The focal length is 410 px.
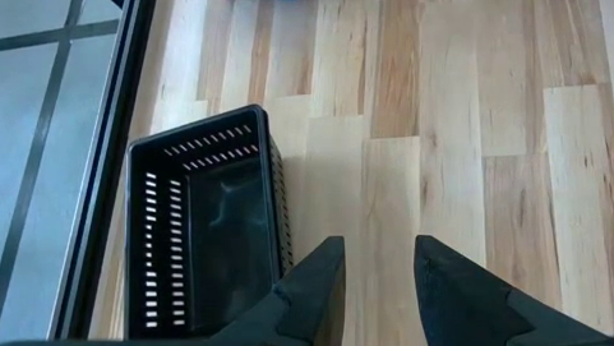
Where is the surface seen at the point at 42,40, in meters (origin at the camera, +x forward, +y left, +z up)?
(1.935, 1.151, 0.581)

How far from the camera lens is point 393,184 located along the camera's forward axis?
295 mm

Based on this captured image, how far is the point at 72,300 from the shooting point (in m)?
0.35

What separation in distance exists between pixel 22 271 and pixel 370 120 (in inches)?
66.99

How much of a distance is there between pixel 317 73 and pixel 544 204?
20.1 centimetres

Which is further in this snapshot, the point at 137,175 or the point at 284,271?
the point at 137,175

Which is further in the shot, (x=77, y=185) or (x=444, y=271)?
(x=77, y=185)

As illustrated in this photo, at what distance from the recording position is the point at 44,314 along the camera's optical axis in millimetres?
1483

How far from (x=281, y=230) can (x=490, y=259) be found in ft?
0.45

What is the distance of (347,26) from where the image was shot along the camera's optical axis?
1.149ft

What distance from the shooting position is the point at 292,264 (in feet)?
0.97

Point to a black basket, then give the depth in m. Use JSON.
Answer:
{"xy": [204, 233], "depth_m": 0.332}

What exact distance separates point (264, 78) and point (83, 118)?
1576mm

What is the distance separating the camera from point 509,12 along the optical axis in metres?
0.30

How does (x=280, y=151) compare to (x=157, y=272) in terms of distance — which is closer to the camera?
(x=157, y=272)

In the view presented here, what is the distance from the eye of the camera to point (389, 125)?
0.31m

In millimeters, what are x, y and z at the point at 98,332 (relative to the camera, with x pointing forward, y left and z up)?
(348, 168, -130)

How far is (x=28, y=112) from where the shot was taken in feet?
5.99
